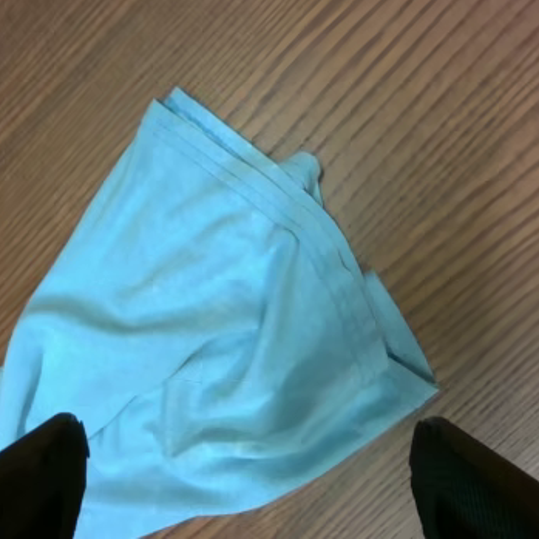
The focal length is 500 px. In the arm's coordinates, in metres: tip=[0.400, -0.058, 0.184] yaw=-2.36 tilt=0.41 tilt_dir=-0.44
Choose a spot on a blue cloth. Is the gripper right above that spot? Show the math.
Blue cloth: pixel (212, 335)
Where the gripper would land: (299, 308)
Error right in the picture ≈ -0.049 m
Error up in the picture ≈ -0.017 m
Picture right, in the arm's axes = (cos(yaw), sin(yaw)) = (cos(-2.36), sin(-2.36)) = (-0.710, -0.704)
Picture up, in the arm's axes = (-sin(yaw), cos(yaw)) = (0.704, -0.710)
Move = error right * picture right + error up * picture up = -0.049 * (-0.710, -0.704) + (-0.017) * (0.704, -0.710) = (0.023, 0.047) m
New position = tip + move = (0.400, -0.058) + (0.023, 0.047) = (0.423, -0.011) m
Length of the move = sqrt(0.023^2 + 0.047^2) = 0.052 m
Lined up (within 0.02 m)? 0.052 >= 0.02, so no
